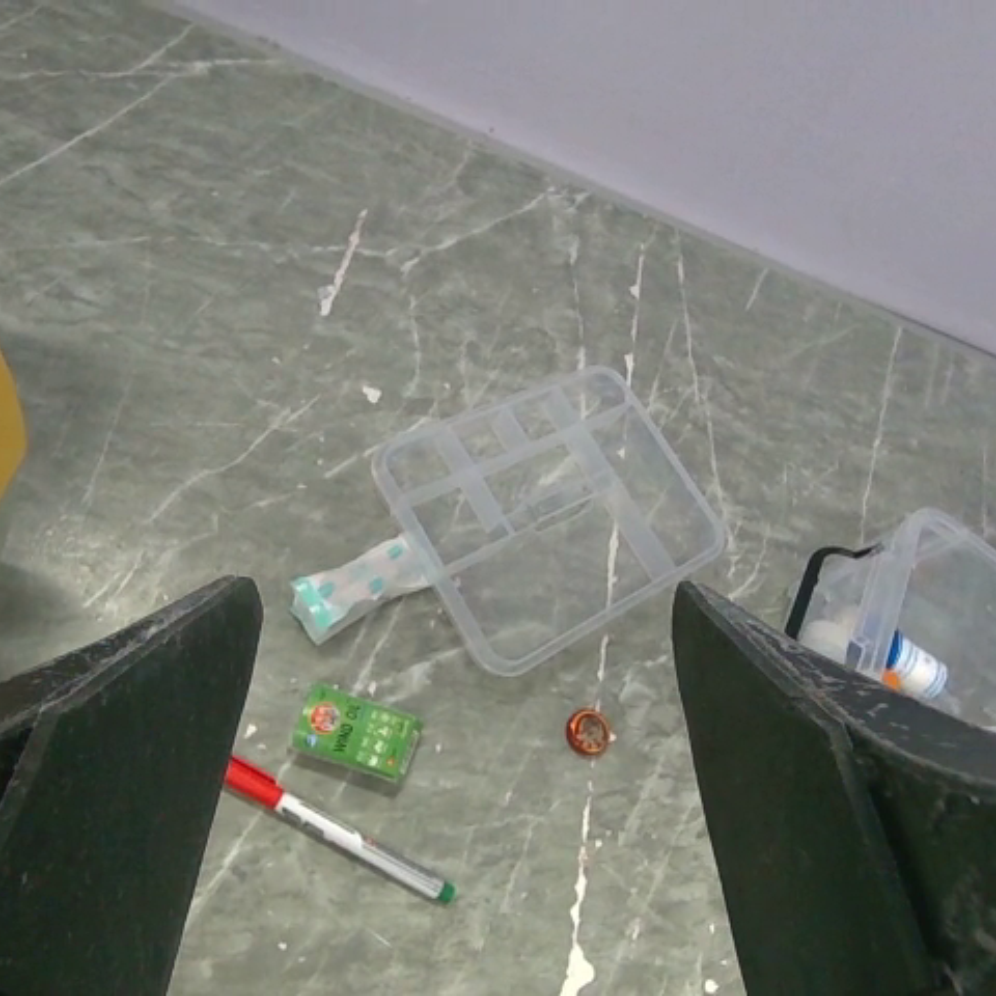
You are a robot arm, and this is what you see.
Would the green packet remain out ahead of the end effector after it moves 7 centimeters forward?
yes
What is the depth gap between the gripper fingertips and the small copper disc at <588, 727>, along the approach direction only?
Ignoring sideways offset, the small copper disc at <588, 727> is ahead of the fingertips along the gripper's pointing direction by 12.4 centimeters.
Is the small copper disc at <588, 727> on the gripper's right or left side?
The small copper disc at <588, 727> is positioned to the gripper's right.
Determine the left-right offset of the green packet from the fingertips.
The off-center distance of the green packet from the gripper centerline is 7.9 centimeters left.
